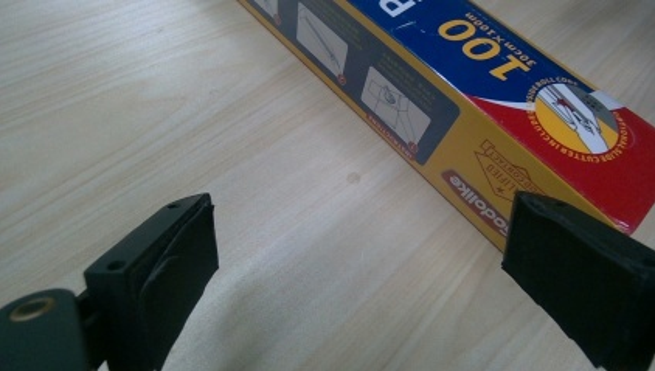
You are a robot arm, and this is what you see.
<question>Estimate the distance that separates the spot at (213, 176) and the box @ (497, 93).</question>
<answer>Roughly 11.9 cm.</answer>
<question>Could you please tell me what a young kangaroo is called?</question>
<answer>A young kangaroo is called a joey.</answer>
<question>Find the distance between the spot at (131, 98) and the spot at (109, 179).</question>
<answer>Roughly 4.4 cm.</answer>
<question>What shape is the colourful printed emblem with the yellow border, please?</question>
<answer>The emblem is round.</answer>
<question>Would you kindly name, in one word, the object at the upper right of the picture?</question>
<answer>Box</answer>
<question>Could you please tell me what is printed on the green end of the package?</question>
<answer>That end is red, not green.</answer>
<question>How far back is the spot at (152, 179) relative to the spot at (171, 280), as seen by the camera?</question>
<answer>Roughly 7.4 cm.</answer>
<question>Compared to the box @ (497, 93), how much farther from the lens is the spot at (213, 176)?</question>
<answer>Roughly 2.9 cm.</answer>
